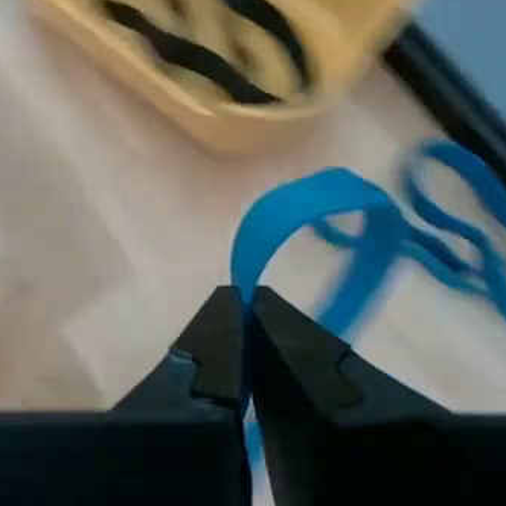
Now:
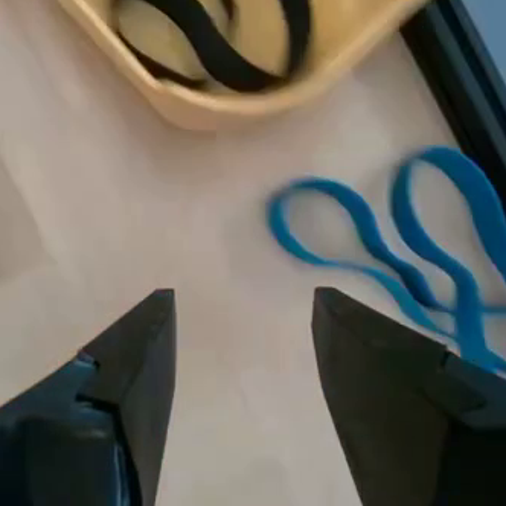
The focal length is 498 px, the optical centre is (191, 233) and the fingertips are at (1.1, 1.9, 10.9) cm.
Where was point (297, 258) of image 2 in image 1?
[331, 243]
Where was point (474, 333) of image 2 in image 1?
[504, 288]
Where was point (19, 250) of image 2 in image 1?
[107, 270]
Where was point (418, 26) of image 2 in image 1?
[398, 56]
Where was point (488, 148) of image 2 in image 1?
[479, 140]
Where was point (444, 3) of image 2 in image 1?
[415, 38]
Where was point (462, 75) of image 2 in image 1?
[443, 86]
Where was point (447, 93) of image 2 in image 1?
[435, 103]
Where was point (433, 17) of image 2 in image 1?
[409, 49]
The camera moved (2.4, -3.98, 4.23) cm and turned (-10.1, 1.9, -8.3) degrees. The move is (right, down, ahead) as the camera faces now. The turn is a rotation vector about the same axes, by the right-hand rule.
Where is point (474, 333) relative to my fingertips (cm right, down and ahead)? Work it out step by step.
Match in image 1: (504, 288)
Lens distortion: small
With the camera's turn undone = (504, 288) rotated by (10.1, -1.9, 8.3) degrees = (474, 242)
Shift in y = 242 - 333 = -91 px
Pixels from centre = 242 - 233 = 9 px
Depth = (focal length * move down - pixels from centre * move ahead) / shift = (498 * (-3.98) - 9 * 4.23) / (-91) = (-1982.04 - 38.07) / (-91) = -2020.11 / (-91) = 22.2 cm
Right of the camera: about 12.8 cm
Down from the camera: about 4.5 cm
Offset = (right, down, depth) - fingertips = (12.8, 4.5, 22.2) - (1.1, 1.9, 10.9) = (11.7, 2.6, 11.3) cm
Between the fingers? no
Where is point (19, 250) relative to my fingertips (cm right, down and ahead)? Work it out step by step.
Match in image 1: (107, 270)
Lens distortion: small
With the camera's turn undone = (107, 270) rotated by (10.1, -1.9, 8.3) degrees = (91, 168)
Shift in y = 168 - 250 = -82 px
Pixels from centre = 168 - 233 = -65 px
Depth = (focal length * move down - pixels from centre * move ahead) / shift = (498 * (-3.98) - (-65) * 4.23) / (-82) = (-1982.04 - (-274.95)) / (-82) = -1707.09 / (-82) = 20.8 cm
Right of the camera = (x - centre x) * depth / focal length = (19 - 191) * 20.8 / 498 = -7.2 cm
Down from the camera = (y - centre y) * depth / focal length = (250 - 233) * 20.8 / 498 = 0.7 cm
Offset = (right, down, depth) - fingertips = (-7.2, 0.7, 20.8) - (1.1, 1.9, 10.9) = (-8.3, -1.2, 9.9) cm
Between the fingers? no
